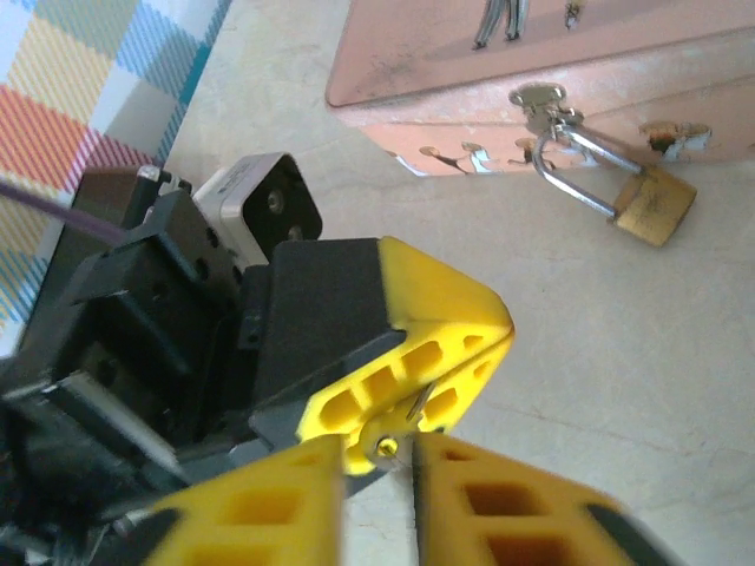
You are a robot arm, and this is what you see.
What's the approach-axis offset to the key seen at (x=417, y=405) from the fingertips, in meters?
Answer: About 0.022m, forward only.
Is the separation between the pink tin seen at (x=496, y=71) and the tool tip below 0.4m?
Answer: yes
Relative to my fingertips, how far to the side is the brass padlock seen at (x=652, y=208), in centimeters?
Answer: Looks like 12.0cm to the right.
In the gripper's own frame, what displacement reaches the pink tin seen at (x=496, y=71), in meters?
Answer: The gripper should go 0.049m to the right, 0.067m up and 0.141m forward.
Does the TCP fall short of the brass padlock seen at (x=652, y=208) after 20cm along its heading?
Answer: no
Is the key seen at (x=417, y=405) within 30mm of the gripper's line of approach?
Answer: yes
